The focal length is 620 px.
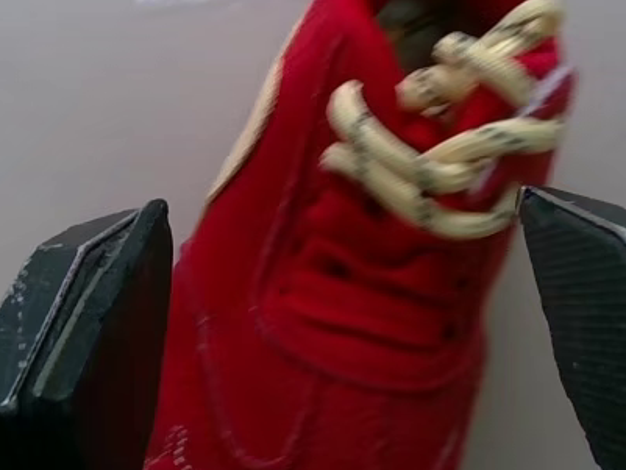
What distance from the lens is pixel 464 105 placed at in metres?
0.12

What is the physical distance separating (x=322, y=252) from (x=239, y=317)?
22 millimetres

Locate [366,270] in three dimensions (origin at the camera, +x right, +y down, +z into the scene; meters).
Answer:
(0.011, 0.007, 0.125)

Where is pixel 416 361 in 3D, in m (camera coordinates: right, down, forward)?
(0.020, 0.025, 0.125)

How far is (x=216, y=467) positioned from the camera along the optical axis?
0.13 meters

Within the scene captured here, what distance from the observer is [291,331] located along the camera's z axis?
12.5cm

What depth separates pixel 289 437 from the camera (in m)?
0.12

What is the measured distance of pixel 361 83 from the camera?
0.13m

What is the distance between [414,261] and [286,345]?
0.100ft

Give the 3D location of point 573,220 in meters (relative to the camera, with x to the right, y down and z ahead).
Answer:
(0.036, -0.002, 0.087)

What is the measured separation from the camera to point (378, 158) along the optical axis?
0.12 metres

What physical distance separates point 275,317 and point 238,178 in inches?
1.28

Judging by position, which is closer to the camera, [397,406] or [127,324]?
[127,324]

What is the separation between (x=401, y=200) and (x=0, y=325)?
7.6cm

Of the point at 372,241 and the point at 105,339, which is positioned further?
the point at 372,241

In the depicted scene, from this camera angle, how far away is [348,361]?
122 mm

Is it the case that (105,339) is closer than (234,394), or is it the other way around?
(105,339)

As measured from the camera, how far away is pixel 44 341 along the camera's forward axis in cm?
6.2

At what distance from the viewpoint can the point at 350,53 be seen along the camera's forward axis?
126 millimetres

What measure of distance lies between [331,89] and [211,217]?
4.0 centimetres
